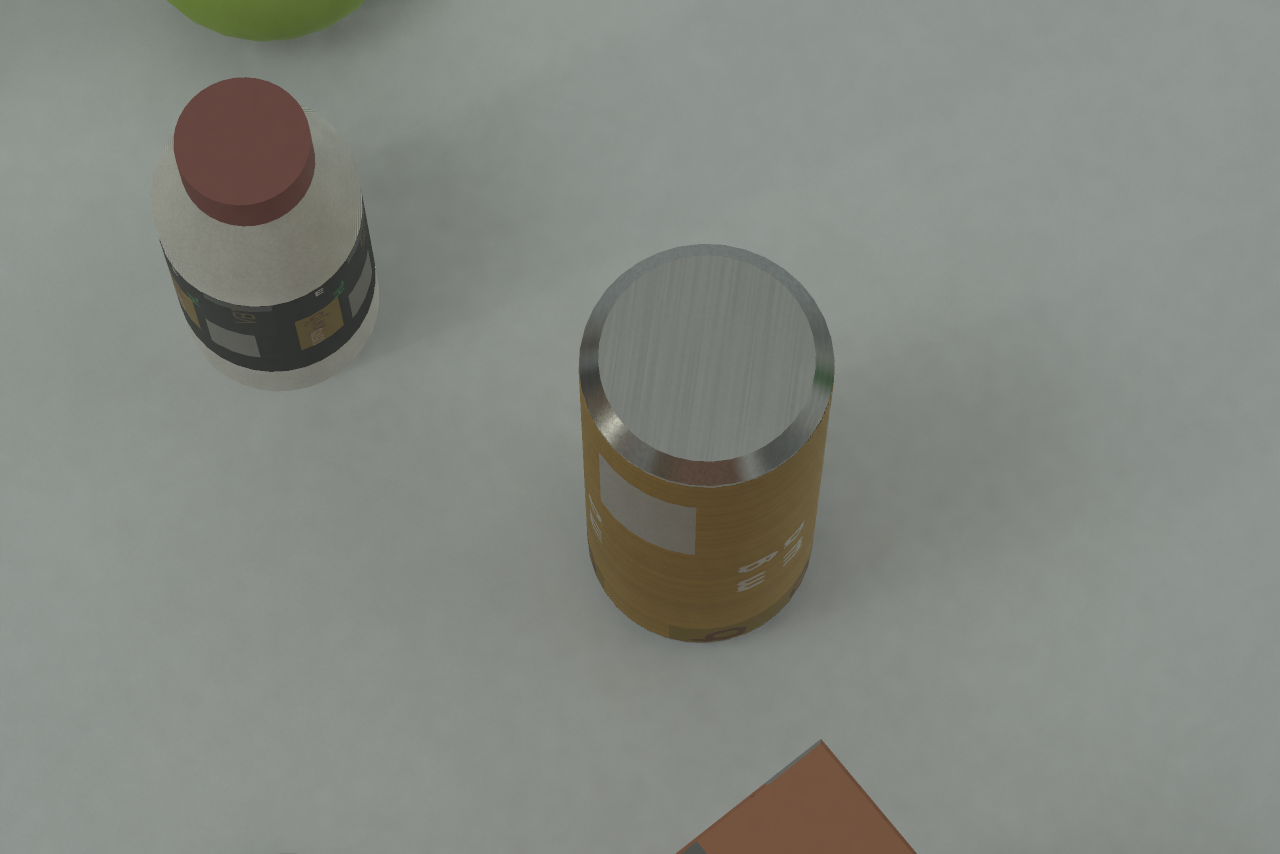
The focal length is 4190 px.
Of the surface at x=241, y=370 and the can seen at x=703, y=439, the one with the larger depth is the surface at x=241, y=370.
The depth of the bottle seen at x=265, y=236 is 36.4 inches.
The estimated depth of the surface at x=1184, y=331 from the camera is 39.7 inches.
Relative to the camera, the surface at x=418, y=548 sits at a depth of 39.0 inches.
